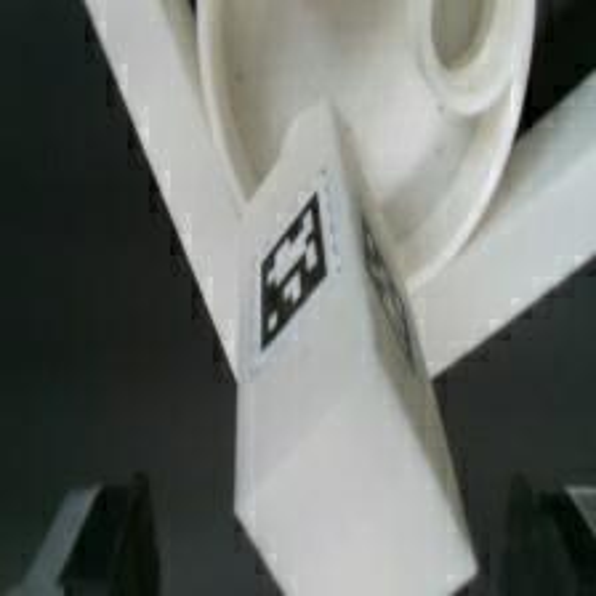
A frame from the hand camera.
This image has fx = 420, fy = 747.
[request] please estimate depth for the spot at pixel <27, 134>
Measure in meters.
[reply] 0.170 meters
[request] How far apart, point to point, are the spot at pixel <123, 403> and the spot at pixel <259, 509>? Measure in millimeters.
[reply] 132 millimeters
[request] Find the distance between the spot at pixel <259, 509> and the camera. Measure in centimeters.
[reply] 8.8 centimeters
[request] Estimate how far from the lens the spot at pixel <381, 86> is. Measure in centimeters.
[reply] 15.6 centimeters
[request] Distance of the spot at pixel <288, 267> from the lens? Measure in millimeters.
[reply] 110 millimeters
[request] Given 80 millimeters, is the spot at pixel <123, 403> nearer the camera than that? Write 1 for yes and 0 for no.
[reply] 0
